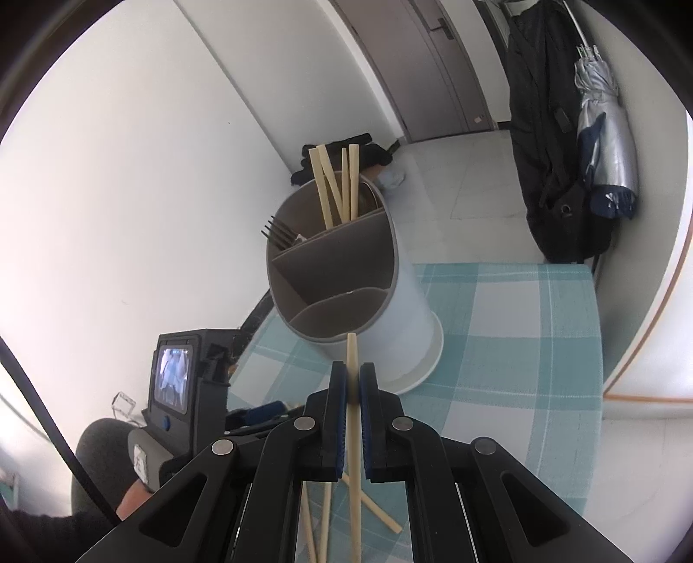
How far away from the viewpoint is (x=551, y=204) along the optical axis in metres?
0.296

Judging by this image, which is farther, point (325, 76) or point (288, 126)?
point (325, 76)

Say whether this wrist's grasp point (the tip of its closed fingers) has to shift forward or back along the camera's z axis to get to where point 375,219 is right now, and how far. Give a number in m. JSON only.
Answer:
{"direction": "forward", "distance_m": 0.057}

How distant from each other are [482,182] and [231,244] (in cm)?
132.3

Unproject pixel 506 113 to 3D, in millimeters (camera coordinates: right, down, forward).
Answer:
(1293, -1586, 1569)

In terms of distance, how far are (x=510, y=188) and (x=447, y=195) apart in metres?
0.352

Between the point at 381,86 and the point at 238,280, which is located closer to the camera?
the point at 238,280

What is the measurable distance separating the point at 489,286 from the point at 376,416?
0.253m

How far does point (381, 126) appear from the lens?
6.645ft

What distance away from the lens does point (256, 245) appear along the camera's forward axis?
1.200m

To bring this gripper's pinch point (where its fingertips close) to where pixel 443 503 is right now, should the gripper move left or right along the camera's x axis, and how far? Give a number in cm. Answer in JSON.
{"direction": "right", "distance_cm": 1.9}

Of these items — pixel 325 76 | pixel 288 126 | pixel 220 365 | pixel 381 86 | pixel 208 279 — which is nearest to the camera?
pixel 220 365

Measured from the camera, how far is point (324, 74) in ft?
4.639

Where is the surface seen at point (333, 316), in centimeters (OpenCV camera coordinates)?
(-1.5, 1.2, 20.0)

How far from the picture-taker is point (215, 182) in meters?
0.988

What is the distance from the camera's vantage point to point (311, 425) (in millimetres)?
76

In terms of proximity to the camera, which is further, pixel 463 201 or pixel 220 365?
pixel 463 201

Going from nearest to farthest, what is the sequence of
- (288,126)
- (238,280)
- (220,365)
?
1. (220,365)
2. (238,280)
3. (288,126)

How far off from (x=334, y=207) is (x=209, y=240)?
101.3 cm

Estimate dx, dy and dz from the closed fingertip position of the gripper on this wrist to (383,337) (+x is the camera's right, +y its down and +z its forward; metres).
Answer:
(0.019, -0.011, 0.056)

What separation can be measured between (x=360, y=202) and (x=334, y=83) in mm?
2029

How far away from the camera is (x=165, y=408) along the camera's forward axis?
14.3 cm

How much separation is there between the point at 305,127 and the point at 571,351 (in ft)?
5.580

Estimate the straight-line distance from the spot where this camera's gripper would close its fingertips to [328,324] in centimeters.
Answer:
7.6

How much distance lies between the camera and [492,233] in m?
0.947

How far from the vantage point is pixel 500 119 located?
164.5cm

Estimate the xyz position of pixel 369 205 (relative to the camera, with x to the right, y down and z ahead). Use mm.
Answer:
(12, -73, 196)
